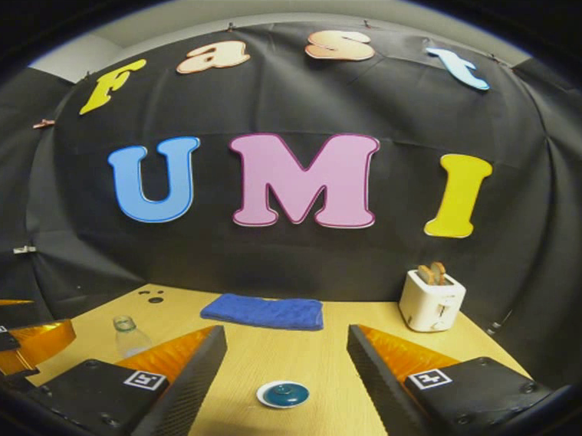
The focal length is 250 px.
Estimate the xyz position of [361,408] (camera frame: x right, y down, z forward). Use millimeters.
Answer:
(126, 366, 286)

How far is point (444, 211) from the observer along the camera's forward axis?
23.61 inches

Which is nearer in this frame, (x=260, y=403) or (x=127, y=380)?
(x=127, y=380)

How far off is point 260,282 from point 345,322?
28.8 centimetres

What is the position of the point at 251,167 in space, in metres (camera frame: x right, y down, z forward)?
(-0.103, -0.154, 0.637)

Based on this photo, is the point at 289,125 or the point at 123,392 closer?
the point at 123,392

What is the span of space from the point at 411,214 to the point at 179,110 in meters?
0.756

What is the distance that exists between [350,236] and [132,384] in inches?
25.16

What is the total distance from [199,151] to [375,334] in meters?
0.675

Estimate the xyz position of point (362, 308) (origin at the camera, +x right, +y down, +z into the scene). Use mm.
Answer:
(235, 329, 724)

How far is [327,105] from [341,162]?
0.184m

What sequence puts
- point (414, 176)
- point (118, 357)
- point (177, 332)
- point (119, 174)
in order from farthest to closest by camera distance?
point (119, 174) → point (414, 176) → point (177, 332) → point (118, 357)

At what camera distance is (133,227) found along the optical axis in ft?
2.317

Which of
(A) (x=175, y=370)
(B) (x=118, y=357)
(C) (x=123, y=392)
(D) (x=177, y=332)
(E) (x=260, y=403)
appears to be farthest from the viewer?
(D) (x=177, y=332)

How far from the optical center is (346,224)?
64.5 cm

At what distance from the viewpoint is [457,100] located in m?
0.534

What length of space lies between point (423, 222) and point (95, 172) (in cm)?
111.2

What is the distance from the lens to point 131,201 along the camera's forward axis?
68.6 centimetres

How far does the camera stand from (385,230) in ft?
2.100

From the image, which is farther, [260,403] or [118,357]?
[118,357]

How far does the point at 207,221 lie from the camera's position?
2.230 ft

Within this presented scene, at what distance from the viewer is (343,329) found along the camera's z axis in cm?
58.9

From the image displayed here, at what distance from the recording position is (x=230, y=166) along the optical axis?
64.4 cm
